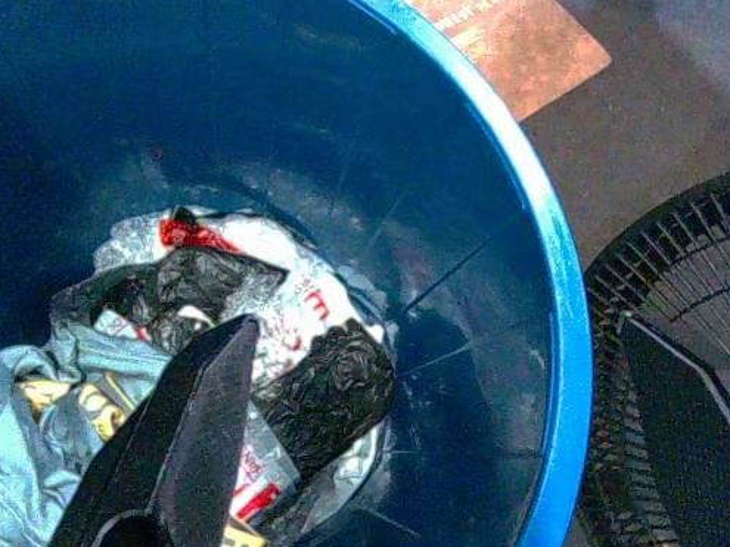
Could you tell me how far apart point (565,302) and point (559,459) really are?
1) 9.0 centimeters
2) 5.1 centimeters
2
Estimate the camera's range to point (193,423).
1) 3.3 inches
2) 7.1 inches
1
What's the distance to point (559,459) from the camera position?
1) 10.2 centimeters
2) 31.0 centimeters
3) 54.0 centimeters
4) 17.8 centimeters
4
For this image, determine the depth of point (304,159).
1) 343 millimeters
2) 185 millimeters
1
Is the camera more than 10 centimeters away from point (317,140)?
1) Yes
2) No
1
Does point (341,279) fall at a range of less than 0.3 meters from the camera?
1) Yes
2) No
2
